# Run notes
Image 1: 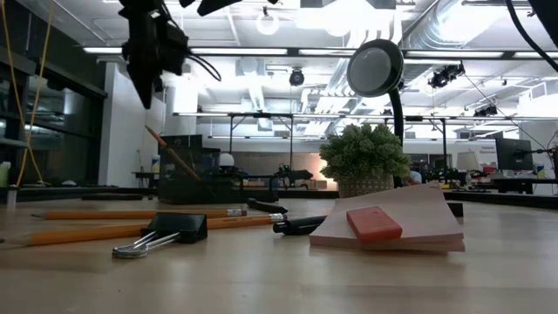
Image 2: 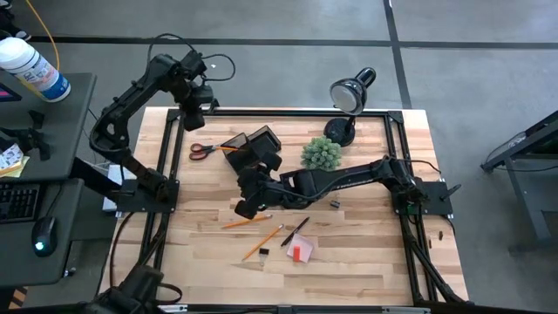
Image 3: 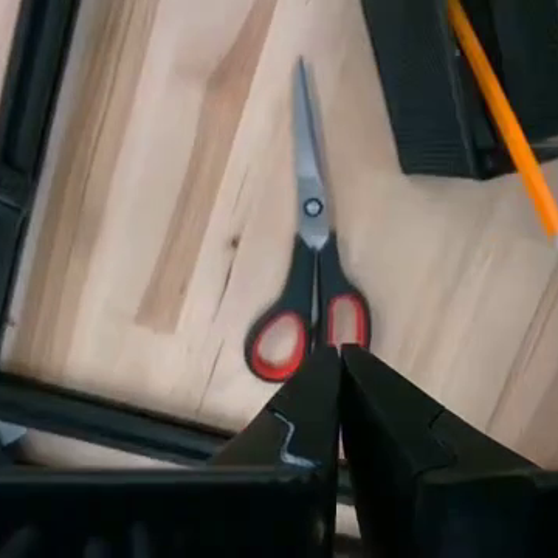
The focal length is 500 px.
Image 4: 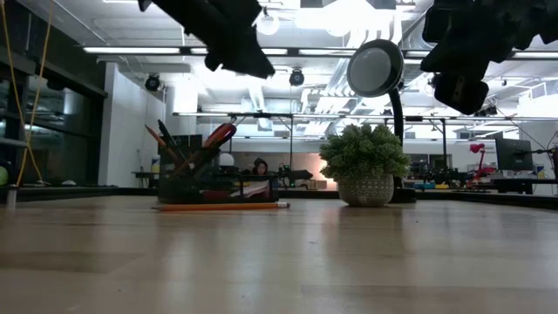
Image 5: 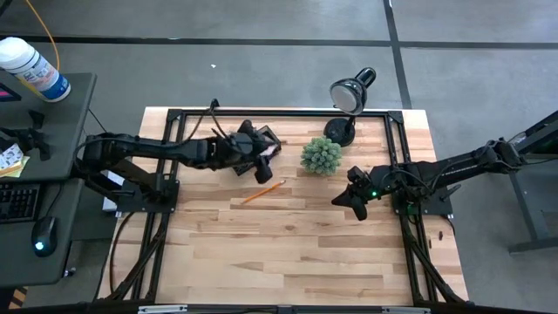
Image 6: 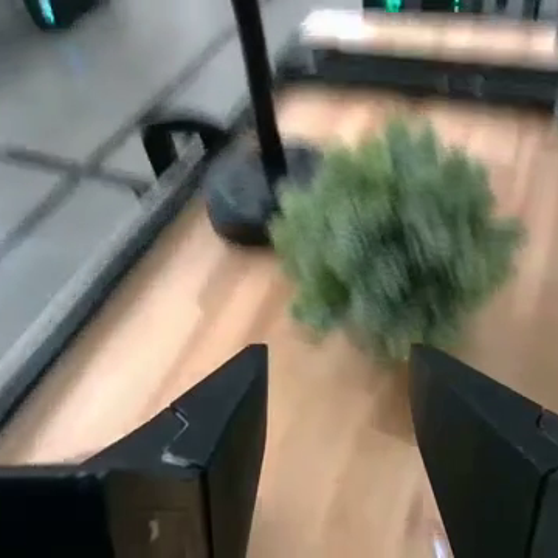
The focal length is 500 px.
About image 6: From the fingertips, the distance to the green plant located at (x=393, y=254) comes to 16 centimeters.
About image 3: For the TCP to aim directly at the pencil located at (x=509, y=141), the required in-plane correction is 8 centimeters to the right and 4 centimeters up.
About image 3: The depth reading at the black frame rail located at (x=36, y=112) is 25 centimeters.
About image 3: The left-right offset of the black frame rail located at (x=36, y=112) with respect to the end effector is 14 centimeters to the left.
